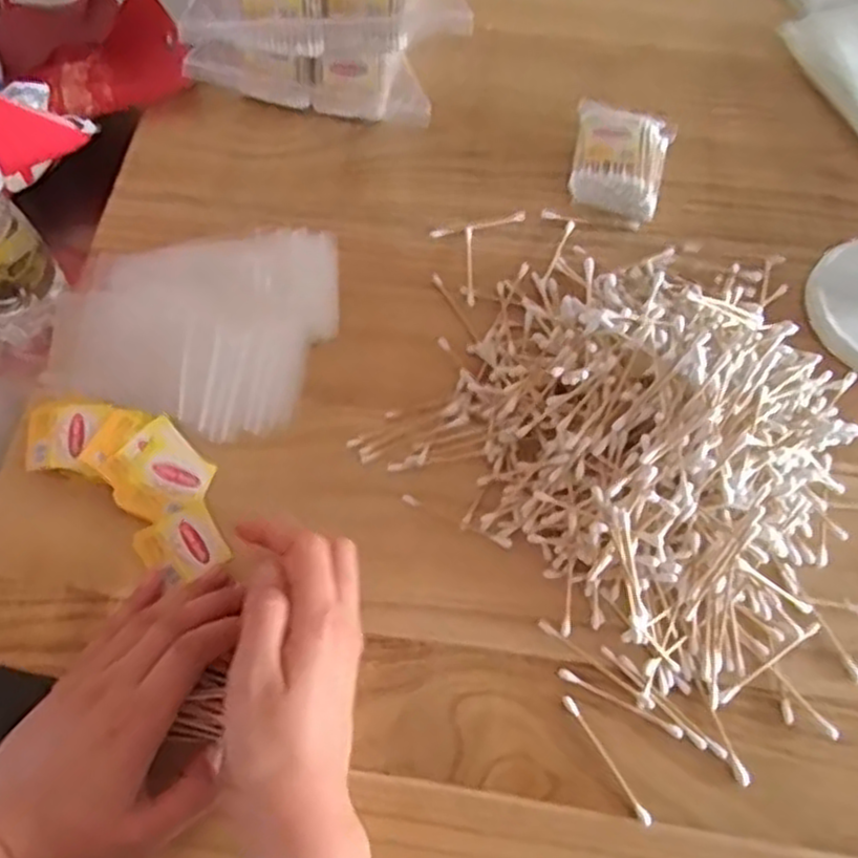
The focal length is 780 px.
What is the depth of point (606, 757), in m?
0.400
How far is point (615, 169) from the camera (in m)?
0.554
